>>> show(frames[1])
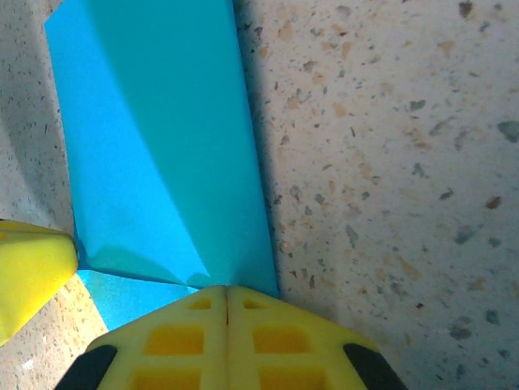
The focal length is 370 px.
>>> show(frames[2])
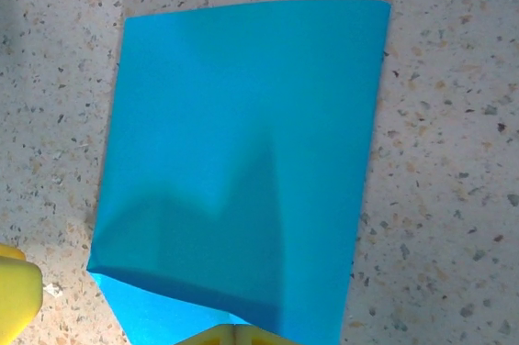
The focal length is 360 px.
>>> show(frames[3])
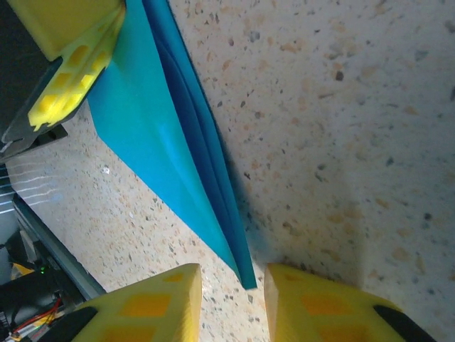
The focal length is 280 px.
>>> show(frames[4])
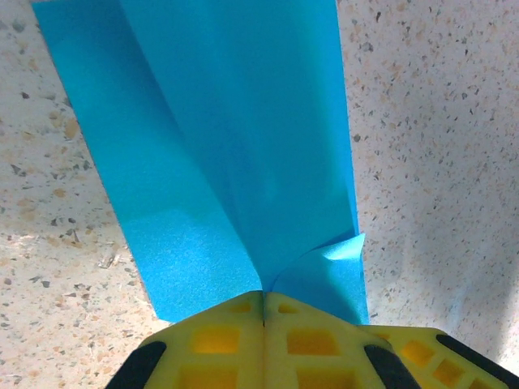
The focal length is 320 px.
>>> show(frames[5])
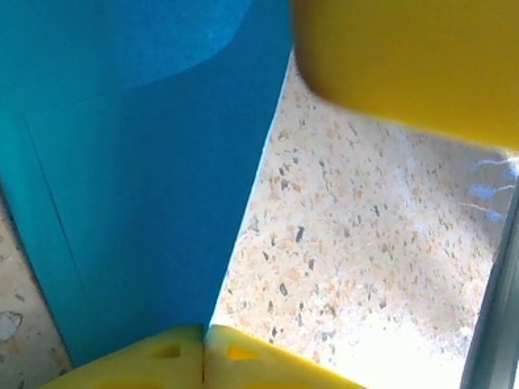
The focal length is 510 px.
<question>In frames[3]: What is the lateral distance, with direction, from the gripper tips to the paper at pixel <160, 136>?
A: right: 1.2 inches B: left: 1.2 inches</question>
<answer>B</answer>
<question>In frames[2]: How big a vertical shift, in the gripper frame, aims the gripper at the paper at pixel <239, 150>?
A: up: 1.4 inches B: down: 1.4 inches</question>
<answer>A</answer>
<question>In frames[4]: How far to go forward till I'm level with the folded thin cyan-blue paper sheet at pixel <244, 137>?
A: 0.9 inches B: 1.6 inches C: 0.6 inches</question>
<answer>B</answer>
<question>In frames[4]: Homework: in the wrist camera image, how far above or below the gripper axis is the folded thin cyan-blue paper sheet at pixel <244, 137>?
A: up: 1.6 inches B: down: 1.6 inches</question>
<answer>A</answer>
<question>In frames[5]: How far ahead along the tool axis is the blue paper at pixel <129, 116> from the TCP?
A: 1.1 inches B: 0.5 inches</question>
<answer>A</answer>
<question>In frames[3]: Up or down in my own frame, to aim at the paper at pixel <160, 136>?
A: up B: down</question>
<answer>A</answer>
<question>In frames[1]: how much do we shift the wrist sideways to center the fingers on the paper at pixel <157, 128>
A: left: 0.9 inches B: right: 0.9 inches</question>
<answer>A</answer>
